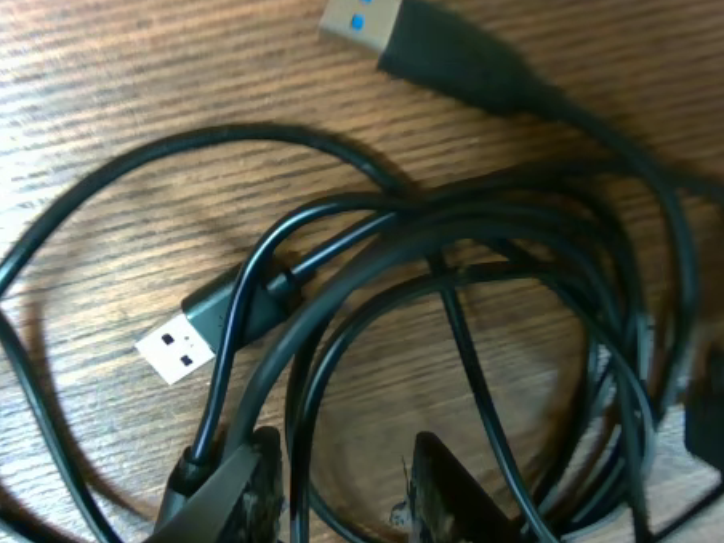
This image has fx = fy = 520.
Less than 8.3 inches from the camera: is that where pixel <511, 244> is?
[1] No [2] Yes

2

Less than 2 inches from the camera: is that where pixel <439, 103> is?
[1] Yes [2] No

2

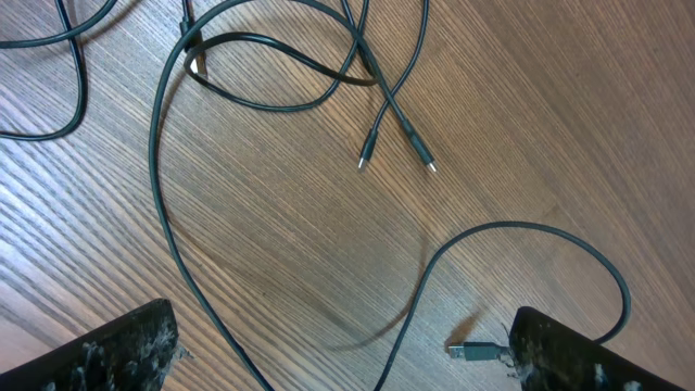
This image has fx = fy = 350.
Less than 9 inches from the camera: is that where pixel <664, 356> is?
[1] No [2] Yes

1

Less than 5 inches from the camera: is that where pixel <168, 112> is?
[1] No [2] Yes

1

